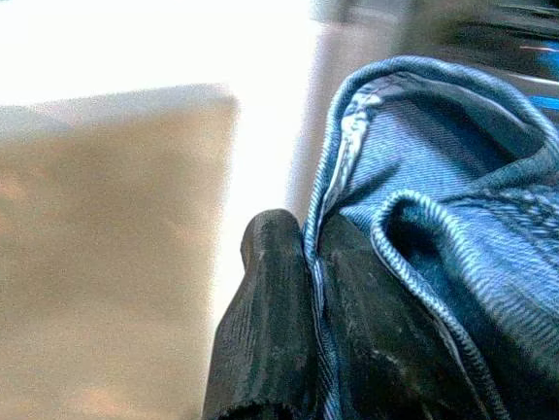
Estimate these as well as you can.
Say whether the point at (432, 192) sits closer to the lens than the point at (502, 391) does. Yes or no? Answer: No.
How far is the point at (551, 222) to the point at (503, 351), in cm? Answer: Around 2.7 centimeters.
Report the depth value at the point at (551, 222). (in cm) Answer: Around 7.3 centimeters.
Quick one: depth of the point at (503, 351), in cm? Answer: Around 6.4 centimeters.
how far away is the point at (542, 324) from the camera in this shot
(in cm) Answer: Around 6.3 centimeters.
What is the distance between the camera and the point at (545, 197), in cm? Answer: Around 7.7 centimeters.
